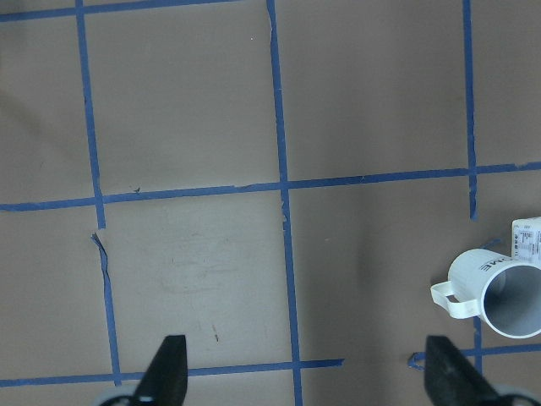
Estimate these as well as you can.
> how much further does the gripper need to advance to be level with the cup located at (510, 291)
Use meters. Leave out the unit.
0.324
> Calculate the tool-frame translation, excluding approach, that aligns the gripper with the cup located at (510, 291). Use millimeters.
right: 282 and down: 88
